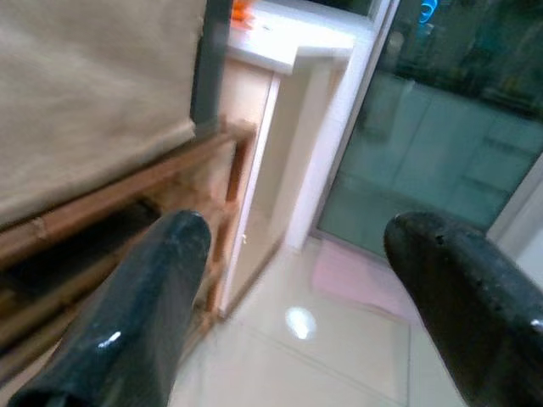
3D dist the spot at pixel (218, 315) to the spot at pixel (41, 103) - 845 mm
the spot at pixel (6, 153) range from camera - 263 mm
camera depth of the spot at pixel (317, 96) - 958 mm
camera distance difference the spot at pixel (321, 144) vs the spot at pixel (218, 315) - 199 mm
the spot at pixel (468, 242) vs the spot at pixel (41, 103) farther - The spot at pixel (41, 103)
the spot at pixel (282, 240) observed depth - 1344 mm
